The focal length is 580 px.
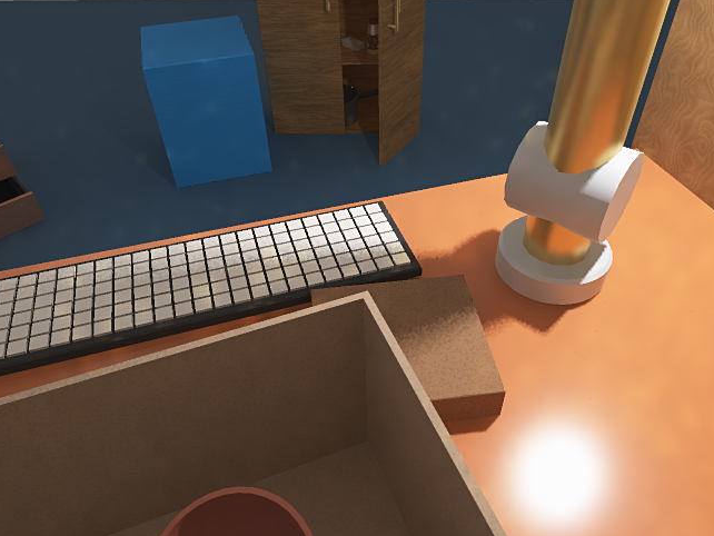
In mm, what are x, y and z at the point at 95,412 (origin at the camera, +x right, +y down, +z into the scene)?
(-152, 84, 337)

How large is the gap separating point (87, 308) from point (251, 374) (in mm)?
290

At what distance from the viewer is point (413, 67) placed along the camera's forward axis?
6.080 ft

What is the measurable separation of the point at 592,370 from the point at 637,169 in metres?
0.19

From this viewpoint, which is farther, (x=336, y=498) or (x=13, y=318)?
(x=13, y=318)

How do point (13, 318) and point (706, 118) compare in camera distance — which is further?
point (706, 118)

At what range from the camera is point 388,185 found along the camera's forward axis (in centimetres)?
184.1

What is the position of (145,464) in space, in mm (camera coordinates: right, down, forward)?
(-141, 131, 384)

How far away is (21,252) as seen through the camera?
1646 mm

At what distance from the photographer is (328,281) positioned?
0.59m

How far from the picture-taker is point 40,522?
383mm

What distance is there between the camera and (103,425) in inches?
13.64

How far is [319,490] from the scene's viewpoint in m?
0.44

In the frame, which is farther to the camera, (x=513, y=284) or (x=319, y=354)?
(x=513, y=284)

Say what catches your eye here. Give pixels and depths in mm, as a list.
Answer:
- keyboard [186,287]: 593 mm

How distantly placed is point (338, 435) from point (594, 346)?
26.2 centimetres

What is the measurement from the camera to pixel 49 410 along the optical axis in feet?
1.06

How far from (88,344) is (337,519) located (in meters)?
0.29
